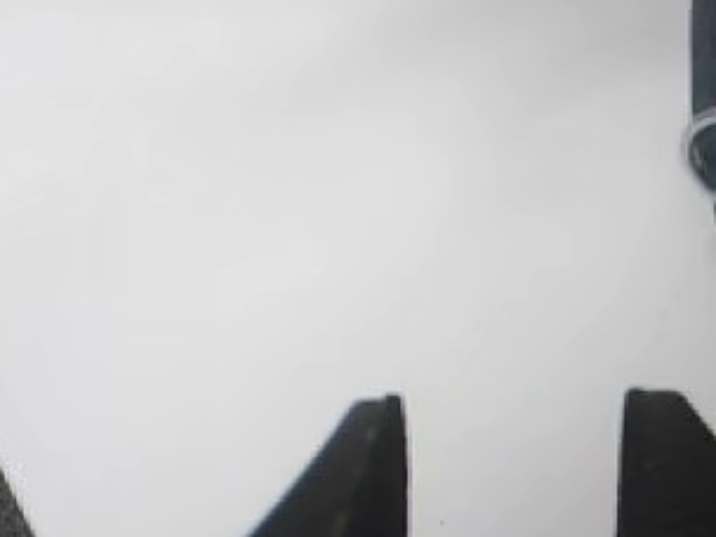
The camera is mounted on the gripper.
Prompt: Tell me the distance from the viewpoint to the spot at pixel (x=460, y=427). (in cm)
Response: 28 centimeters.

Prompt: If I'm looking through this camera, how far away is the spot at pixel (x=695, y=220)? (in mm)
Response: 299 millimeters.

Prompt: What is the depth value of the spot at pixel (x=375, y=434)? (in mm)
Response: 105 millimeters.

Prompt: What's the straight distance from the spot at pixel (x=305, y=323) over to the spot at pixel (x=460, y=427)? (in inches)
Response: 2 inches.

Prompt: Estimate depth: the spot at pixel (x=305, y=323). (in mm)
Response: 308 millimeters.

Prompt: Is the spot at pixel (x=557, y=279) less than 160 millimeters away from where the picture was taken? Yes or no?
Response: No.

